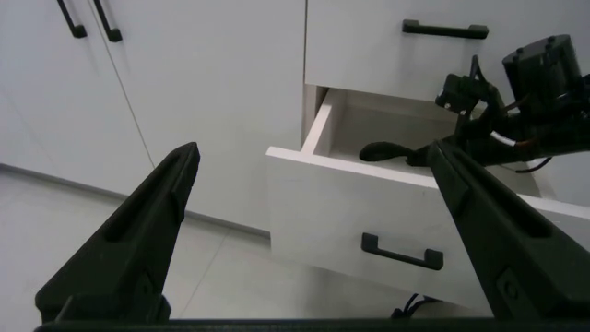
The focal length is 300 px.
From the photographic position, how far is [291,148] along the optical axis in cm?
58.1

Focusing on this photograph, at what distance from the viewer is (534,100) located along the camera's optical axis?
0.977 ft

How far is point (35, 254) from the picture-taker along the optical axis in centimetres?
83.4

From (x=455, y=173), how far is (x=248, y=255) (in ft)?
2.506

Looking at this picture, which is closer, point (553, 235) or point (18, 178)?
point (553, 235)

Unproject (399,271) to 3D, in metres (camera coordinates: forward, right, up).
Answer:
(0.435, 0.152, -0.146)

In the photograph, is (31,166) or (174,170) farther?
(31,166)

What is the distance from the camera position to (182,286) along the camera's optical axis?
0.771 meters

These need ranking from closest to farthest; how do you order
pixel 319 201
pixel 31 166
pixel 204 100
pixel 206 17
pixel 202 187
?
pixel 319 201
pixel 206 17
pixel 204 100
pixel 202 187
pixel 31 166

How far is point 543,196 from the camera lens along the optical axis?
1.218 feet

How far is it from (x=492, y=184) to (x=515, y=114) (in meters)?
0.296

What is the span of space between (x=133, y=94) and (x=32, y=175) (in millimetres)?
714

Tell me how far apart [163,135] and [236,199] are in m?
0.216

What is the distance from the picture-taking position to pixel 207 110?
582mm

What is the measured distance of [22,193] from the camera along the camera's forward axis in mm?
979

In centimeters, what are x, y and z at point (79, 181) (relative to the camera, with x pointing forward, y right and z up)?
(87.3, -61.9, -3.3)

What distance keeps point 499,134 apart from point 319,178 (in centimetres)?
21.1

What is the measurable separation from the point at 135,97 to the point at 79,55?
0.410 feet

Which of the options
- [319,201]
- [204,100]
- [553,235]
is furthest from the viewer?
[204,100]

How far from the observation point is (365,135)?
2.197 ft

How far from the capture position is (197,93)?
56.4 centimetres

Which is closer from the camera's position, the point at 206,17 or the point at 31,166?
the point at 206,17

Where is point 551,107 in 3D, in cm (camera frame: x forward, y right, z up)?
(29.1, 24.8, 6.0)
